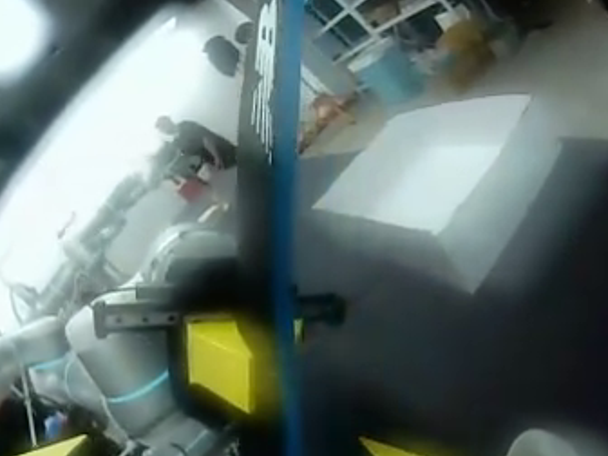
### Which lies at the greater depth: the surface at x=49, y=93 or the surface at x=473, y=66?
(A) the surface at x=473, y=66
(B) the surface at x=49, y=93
B

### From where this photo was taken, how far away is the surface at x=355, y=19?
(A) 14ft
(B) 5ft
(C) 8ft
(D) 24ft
A

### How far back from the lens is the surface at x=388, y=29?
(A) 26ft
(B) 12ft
B

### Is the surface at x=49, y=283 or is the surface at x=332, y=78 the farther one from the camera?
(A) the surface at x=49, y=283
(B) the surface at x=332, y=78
B

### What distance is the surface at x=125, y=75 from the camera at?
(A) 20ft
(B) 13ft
B

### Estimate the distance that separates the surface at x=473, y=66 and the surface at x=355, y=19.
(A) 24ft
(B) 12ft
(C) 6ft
C

